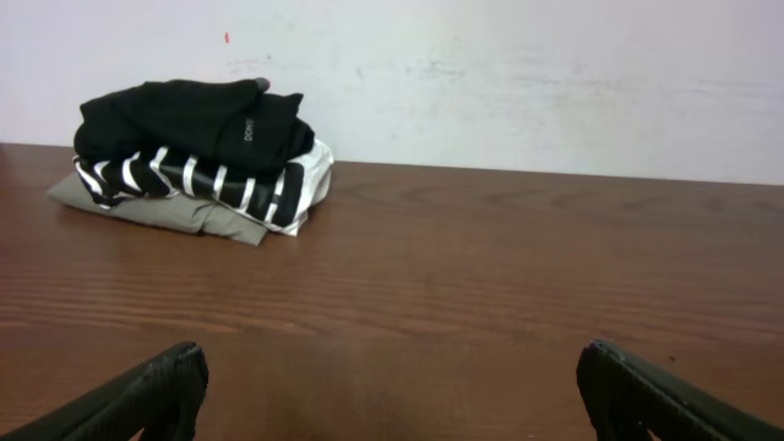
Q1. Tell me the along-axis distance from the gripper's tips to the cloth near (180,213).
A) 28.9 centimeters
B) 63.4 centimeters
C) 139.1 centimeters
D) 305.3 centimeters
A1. A)

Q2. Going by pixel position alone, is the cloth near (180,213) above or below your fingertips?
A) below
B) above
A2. B)

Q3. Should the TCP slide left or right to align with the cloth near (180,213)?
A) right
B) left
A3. B)

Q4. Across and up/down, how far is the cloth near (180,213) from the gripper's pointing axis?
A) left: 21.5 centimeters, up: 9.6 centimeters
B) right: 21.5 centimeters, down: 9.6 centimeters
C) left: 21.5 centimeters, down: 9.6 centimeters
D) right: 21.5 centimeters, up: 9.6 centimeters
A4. C)

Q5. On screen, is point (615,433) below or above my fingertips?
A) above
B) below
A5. B)

